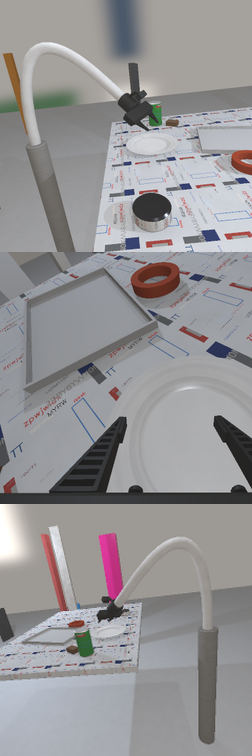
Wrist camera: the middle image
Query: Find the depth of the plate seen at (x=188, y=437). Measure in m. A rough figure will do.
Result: 0.16 meters
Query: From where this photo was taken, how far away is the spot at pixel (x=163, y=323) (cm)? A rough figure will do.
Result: 27 centimeters
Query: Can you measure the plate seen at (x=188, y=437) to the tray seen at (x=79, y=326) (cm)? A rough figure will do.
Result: 29 centimeters
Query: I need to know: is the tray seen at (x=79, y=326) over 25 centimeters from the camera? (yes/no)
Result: Yes
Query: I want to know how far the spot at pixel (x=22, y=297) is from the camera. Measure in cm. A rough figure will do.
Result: 52 centimeters
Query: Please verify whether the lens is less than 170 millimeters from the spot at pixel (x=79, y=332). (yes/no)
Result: No
